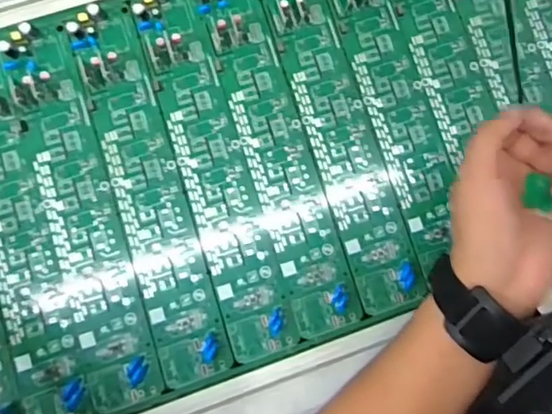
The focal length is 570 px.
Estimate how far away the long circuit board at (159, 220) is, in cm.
40.8
